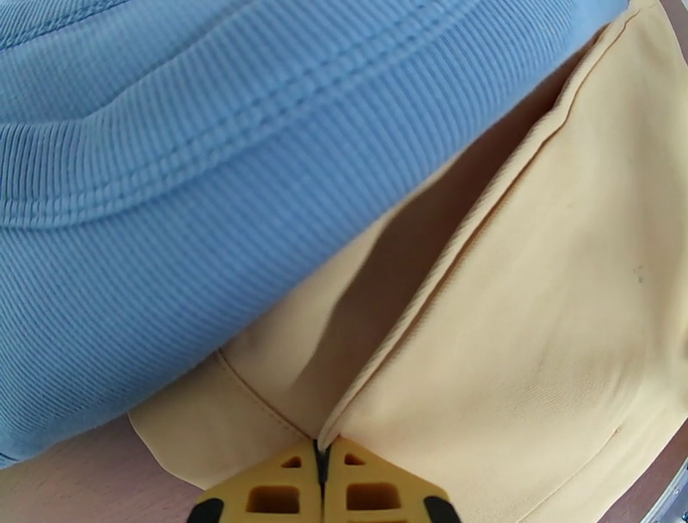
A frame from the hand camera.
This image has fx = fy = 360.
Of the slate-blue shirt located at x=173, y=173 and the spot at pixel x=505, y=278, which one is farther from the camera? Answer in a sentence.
From the camera's viewpoint, the farther of the spot at pixel x=505, y=278 and the slate-blue shirt located at x=173, y=173 is the spot at pixel x=505, y=278.
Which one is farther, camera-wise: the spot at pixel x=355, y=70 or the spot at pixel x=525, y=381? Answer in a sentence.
Comparing the spot at pixel x=355, y=70 with the spot at pixel x=525, y=381, the object at greater depth is the spot at pixel x=525, y=381.
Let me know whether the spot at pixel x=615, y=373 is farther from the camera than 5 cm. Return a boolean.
True
